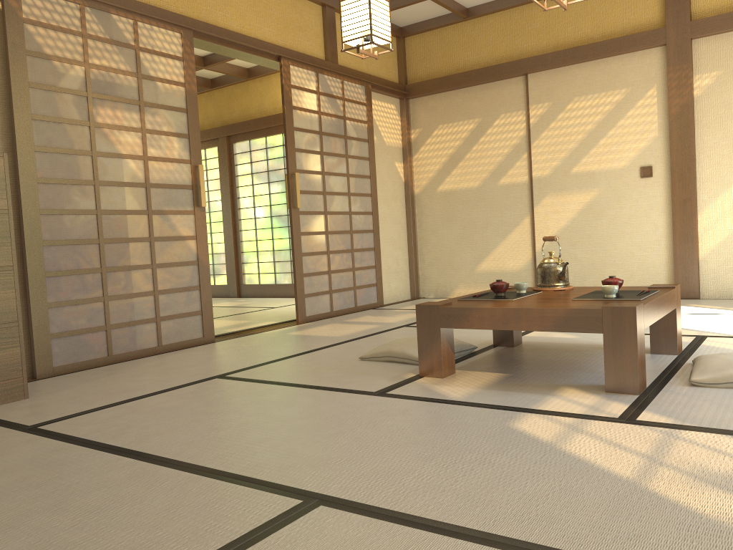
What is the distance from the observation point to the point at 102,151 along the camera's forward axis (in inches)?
157

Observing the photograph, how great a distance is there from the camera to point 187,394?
297cm

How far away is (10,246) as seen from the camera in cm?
304

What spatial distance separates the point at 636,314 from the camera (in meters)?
2.48

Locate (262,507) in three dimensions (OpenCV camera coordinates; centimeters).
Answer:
(-27, 60, 163)

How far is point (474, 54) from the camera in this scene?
21.6ft

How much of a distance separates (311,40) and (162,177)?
227 centimetres

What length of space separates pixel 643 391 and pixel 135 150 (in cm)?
335

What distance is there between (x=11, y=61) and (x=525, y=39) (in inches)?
182

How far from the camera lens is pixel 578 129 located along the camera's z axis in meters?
6.04

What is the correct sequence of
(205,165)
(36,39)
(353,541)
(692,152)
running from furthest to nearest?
(205,165)
(692,152)
(36,39)
(353,541)

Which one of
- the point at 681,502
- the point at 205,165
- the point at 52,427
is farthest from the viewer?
the point at 205,165

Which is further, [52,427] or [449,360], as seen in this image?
[449,360]

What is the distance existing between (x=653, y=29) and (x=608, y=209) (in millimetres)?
1613

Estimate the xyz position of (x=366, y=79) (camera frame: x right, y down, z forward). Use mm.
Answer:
(4, -1971, 6415)

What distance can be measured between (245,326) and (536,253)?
2966mm

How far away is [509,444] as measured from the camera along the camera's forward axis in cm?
200

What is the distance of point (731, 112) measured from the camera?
531cm

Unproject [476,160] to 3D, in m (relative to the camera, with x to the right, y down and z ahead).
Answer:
(1.16, -1.21, 6.69)

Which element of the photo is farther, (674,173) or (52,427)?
(674,173)

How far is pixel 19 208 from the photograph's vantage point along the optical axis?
11.7 ft

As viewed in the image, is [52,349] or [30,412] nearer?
[30,412]

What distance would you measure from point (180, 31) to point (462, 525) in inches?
161
